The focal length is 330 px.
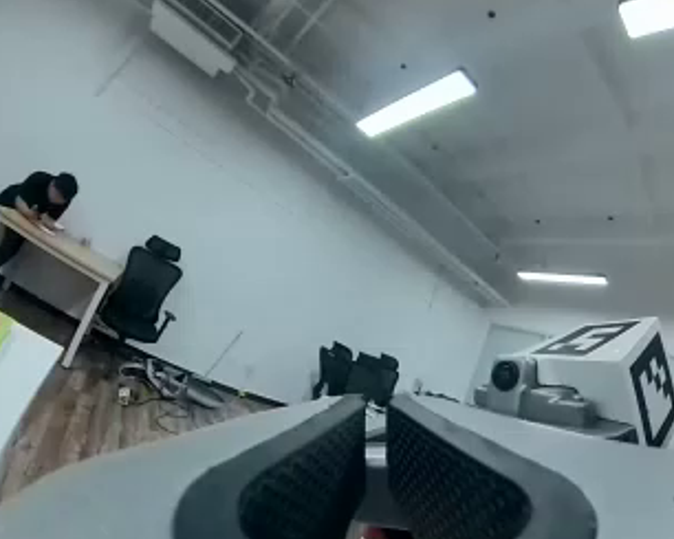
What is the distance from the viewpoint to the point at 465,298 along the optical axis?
549.3cm

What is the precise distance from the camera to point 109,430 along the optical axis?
1731 mm

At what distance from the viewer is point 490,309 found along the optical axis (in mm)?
5738

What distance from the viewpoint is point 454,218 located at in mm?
4858

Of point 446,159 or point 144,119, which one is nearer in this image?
point 144,119

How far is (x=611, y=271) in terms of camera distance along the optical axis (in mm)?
4095

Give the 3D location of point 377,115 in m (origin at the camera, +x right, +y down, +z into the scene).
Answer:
(0.314, -1.239, 2.471)

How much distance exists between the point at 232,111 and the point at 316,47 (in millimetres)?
1149

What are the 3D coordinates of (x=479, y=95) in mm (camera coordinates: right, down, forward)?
(1364, -1685, 2769)

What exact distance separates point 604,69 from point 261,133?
11.259 feet

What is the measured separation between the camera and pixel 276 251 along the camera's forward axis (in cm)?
376.9

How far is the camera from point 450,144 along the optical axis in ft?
12.054

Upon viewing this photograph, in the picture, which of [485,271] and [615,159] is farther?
[485,271]

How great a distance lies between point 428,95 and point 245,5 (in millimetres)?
2206

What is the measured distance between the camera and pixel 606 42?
63.74 inches

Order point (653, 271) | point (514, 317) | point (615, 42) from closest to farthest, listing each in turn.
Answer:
point (615, 42) < point (653, 271) < point (514, 317)

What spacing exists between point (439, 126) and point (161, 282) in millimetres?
3350

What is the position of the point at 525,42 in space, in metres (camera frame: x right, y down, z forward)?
(1.460, -1.774, 2.000)

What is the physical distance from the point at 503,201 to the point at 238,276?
3.650m

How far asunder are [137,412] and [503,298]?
517.2 cm

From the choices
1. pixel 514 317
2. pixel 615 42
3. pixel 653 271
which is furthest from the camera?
pixel 514 317

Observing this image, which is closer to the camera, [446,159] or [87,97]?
[87,97]

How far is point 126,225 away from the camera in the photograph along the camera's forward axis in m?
2.966
